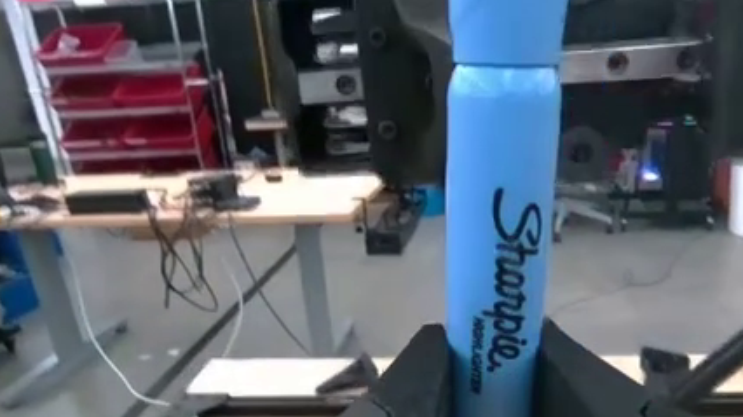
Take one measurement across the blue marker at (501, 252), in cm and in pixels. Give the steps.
Actual size ≈ 1.6 cm
Opposite edges: (448, 252), (549, 253)
Size in the image = √((549 − 448)² + (253 − 252)²) = 101 px
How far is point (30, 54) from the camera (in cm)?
422.2
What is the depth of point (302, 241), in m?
2.17
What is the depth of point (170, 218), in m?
1.81
